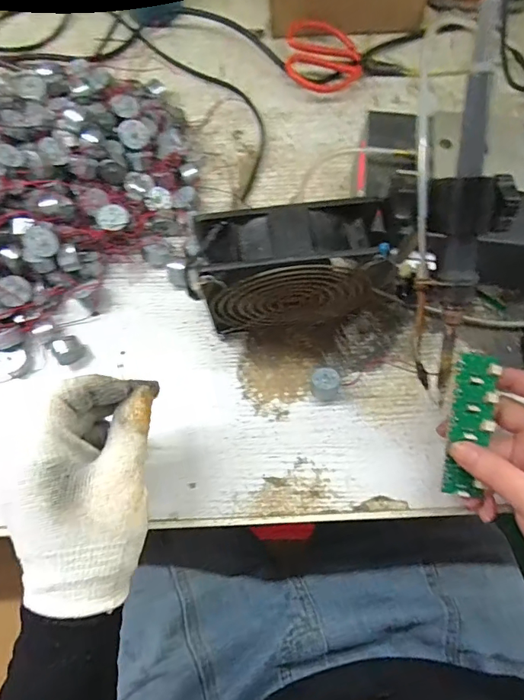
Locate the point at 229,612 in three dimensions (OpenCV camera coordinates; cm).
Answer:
(-3.0, 24.3, 41.0)

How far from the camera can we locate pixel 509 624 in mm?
409

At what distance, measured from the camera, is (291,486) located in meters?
0.34

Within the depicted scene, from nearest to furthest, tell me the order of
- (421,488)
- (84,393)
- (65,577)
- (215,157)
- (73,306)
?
(65,577) < (84,393) < (421,488) < (73,306) < (215,157)

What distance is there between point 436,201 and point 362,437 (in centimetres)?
18.5

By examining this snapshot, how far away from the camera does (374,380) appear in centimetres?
36.6

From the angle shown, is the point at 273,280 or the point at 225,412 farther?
the point at 225,412

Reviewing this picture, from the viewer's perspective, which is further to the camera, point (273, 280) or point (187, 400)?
point (187, 400)

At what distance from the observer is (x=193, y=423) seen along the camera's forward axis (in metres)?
0.35

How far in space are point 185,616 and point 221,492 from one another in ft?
0.46

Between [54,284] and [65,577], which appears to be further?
[54,284]

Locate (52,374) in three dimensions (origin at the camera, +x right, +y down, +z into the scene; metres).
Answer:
(-0.174, 0.021, 0.369)

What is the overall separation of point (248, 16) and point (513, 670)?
687 mm

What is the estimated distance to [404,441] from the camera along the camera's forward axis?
1.154ft

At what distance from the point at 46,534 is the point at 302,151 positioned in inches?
15.15

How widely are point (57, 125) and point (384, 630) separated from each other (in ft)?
1.71

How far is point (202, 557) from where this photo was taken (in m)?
0.44

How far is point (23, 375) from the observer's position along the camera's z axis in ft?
1.20

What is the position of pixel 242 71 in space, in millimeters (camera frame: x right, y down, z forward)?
(-20, -290, 462)

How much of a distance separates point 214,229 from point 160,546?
310mm

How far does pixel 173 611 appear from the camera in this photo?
387mm

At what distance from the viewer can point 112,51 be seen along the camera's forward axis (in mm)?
451

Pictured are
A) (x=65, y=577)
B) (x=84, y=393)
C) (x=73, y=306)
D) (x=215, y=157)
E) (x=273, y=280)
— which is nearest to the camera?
(x=65, y=577)
